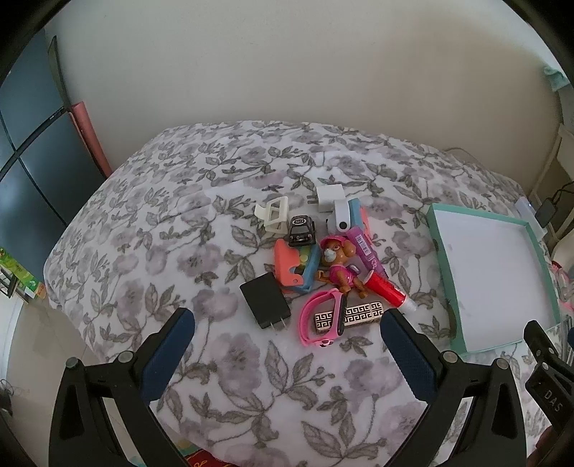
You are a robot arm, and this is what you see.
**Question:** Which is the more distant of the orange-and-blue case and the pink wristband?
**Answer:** the orange-and-blue case

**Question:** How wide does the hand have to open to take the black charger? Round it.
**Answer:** approximately 4 centimeters

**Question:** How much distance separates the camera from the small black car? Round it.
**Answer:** approximately 26 centimeters

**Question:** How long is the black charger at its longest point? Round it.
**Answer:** approximately 5 centimeters

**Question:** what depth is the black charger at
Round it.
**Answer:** approximately 24 centimeters

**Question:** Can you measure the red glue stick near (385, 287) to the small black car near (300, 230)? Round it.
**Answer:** approximately 12 centimeters

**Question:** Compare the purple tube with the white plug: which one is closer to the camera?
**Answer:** the purple tube

